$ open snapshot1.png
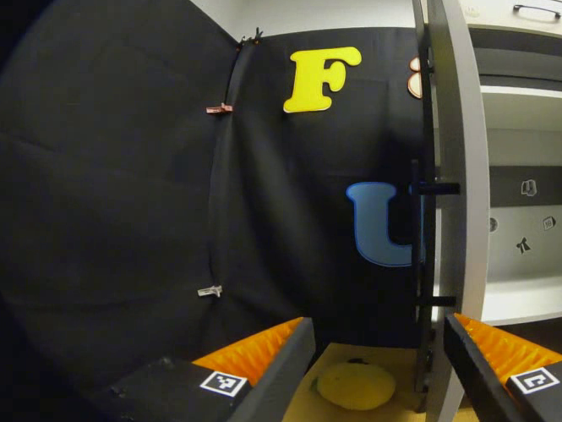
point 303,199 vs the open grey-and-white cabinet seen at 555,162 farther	point 303,199
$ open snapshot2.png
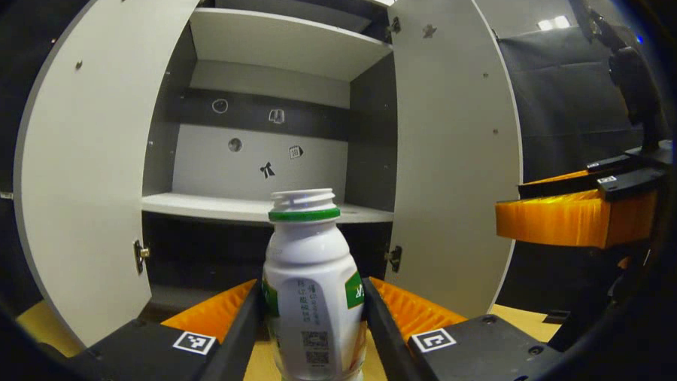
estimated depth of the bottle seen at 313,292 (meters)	0.103
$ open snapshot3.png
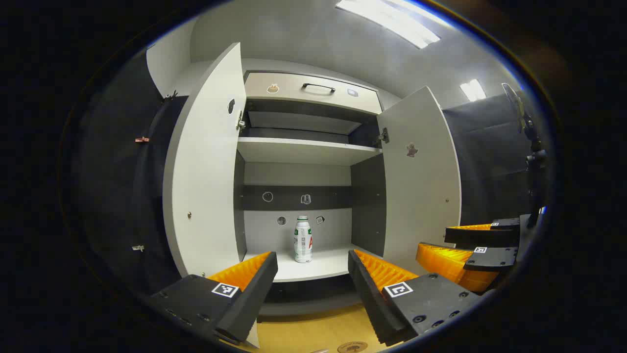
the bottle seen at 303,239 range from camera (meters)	0.524
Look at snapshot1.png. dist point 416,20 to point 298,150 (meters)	0.640
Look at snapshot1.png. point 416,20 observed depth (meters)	0.353
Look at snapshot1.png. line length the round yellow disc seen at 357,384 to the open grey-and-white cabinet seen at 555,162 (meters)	0.875
